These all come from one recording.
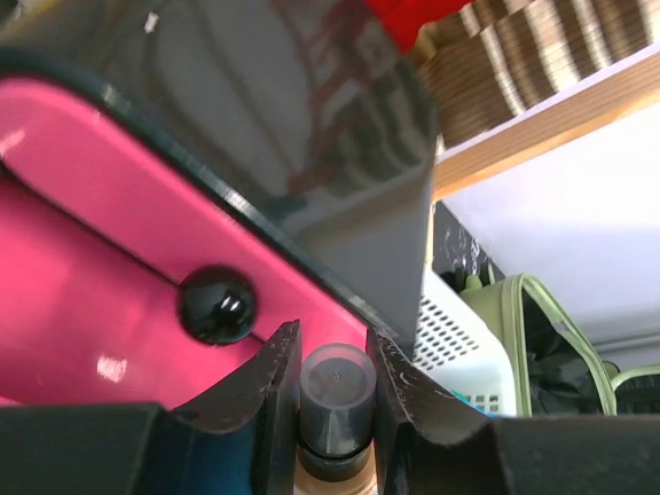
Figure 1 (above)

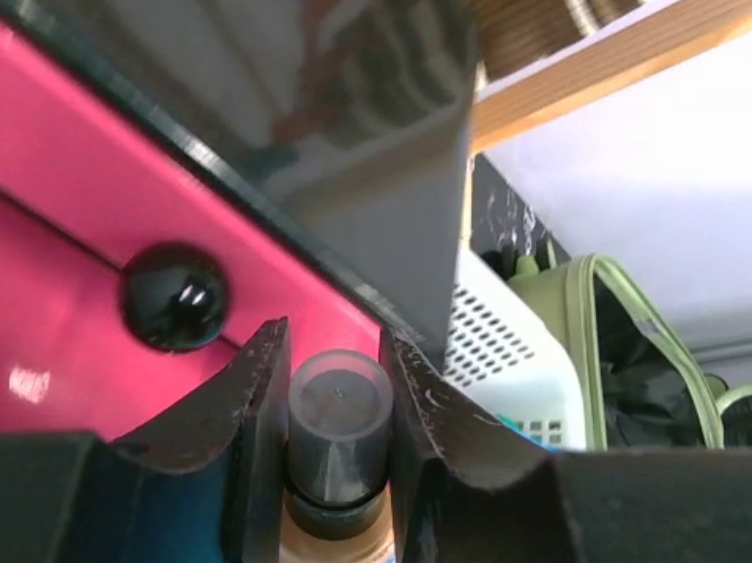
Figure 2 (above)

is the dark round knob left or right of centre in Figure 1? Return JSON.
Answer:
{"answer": "left"}
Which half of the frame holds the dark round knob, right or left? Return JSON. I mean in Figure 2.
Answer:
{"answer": "left"}
